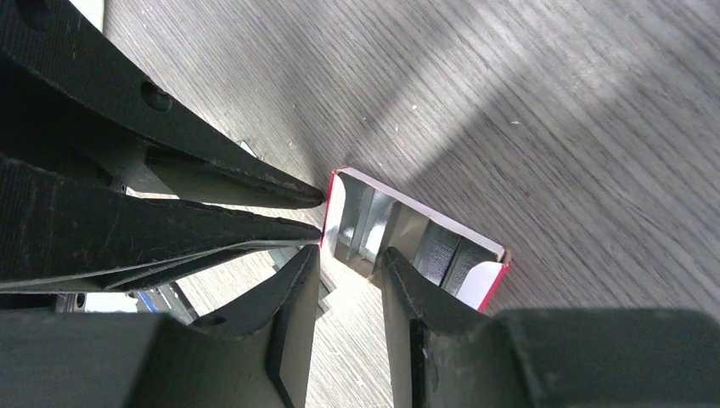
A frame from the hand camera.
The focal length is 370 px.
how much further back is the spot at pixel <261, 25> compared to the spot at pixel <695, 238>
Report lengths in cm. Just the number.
6.0
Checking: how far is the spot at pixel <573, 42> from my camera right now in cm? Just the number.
9.2
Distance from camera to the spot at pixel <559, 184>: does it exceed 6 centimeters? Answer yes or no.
Yes
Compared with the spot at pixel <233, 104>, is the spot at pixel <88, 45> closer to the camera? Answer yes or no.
Yes
